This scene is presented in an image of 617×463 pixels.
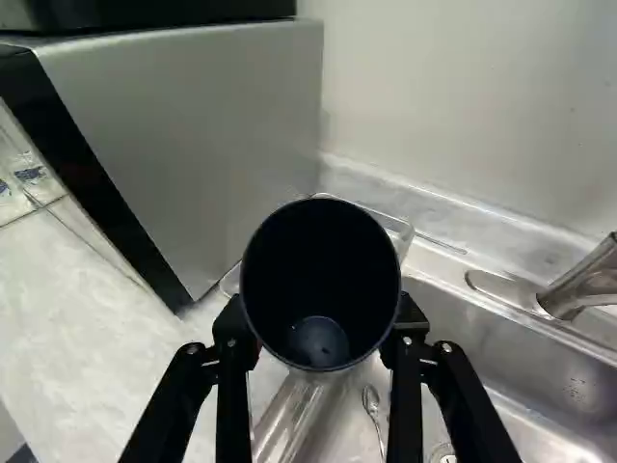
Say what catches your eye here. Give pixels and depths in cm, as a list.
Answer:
- cup (321, 281): 18.2 cm
- spoon (373, 404): 44.3 cm

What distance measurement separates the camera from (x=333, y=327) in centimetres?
20.2

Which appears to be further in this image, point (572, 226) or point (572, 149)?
point (572, 226)

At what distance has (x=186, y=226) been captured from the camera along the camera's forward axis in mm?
267

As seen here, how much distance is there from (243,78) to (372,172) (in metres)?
0.306

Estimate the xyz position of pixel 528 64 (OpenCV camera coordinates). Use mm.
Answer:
(281, -234, 292)

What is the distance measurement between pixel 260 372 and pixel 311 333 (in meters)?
0.151

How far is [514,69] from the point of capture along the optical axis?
30.3 cm

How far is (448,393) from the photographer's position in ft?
0.351

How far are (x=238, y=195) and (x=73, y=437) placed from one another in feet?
1.128

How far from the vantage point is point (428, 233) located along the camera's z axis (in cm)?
48.6

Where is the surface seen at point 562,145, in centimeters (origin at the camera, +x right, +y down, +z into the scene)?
(35.7, -13.9, 32.2)

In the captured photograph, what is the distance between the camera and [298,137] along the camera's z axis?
392 mm

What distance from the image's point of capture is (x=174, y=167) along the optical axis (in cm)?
22.7

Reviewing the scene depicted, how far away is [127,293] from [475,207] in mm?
628

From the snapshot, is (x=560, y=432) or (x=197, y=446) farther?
(x=560, y=432)

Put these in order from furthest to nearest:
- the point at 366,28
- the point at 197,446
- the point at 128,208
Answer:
the point at 366,28
the point at 197,446
the point at 128,208

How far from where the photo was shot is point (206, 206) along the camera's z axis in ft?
0.922
